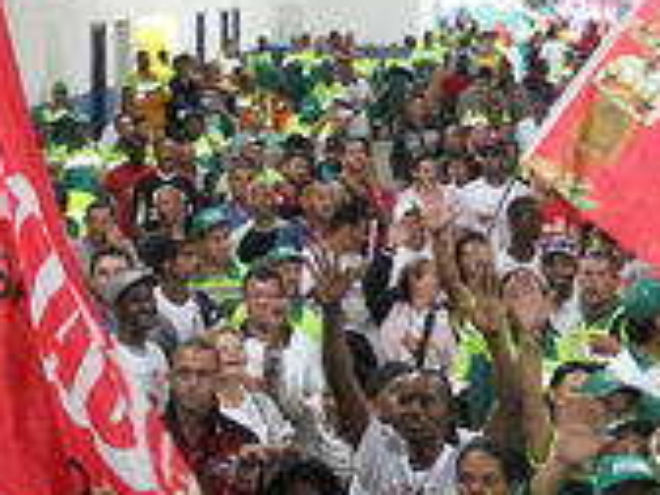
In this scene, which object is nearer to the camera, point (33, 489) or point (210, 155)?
point (33, 489)

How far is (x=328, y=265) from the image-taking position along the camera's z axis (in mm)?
8912

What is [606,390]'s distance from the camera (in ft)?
24.6

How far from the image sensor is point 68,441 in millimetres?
5568

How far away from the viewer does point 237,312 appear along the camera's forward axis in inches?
450

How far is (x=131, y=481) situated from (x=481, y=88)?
18200 millimetres

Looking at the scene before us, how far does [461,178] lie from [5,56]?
11.2 m

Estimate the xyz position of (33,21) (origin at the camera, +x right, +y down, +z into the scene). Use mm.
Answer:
(-3501, -2679, 30630)

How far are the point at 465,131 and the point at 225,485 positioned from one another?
1077 centimetres

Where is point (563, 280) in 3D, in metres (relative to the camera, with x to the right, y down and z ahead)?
(1.05, 0.15, 11.32)

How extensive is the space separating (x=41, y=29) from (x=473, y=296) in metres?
23.6

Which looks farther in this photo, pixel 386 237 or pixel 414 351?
pixel 386 237

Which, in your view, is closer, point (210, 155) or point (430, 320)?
point (430, 320)

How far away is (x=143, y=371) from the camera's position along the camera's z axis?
942 centimetres

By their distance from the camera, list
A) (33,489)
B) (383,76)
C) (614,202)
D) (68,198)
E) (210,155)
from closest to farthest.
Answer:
(33,489), (614,202), (68,198), (210,155), (383,76)

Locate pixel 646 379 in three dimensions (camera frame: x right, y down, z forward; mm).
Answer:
(1147, 478, 9124)

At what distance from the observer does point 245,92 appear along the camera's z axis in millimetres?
26585

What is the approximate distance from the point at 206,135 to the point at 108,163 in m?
2.10

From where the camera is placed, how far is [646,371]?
931 centimetres

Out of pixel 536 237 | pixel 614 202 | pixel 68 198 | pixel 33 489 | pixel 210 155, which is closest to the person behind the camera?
pixel 33 489

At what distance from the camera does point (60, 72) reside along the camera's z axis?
107 ft

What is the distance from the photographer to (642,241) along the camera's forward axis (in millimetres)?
9638

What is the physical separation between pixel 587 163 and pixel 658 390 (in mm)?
1162
